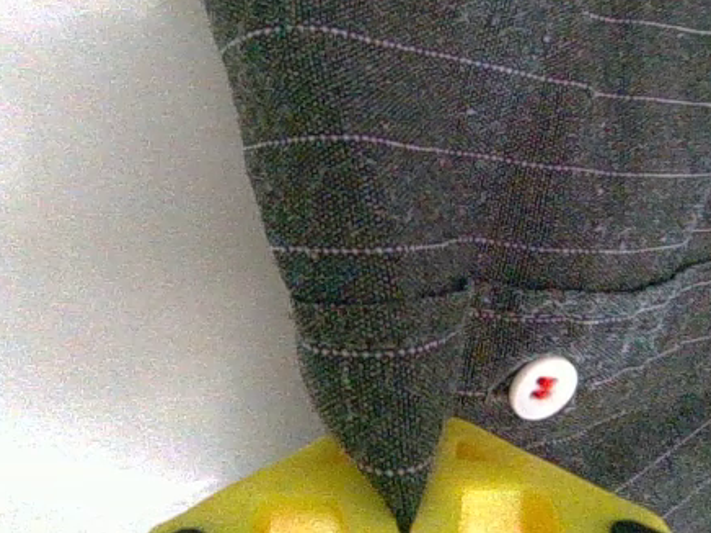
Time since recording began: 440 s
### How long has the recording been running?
440 s

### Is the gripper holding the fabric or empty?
holding the fabric

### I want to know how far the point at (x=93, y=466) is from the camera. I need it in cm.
approximately 12 cm

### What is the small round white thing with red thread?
a button

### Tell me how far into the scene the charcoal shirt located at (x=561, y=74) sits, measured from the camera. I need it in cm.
approximately 10 cm

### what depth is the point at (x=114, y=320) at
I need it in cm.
approximately 12 cm

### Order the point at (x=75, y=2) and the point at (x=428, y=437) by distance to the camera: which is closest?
the point at (x=428, y=437)

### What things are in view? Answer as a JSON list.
["dark striped garment", "white button", "yellow gripper fingers", "white surface"]

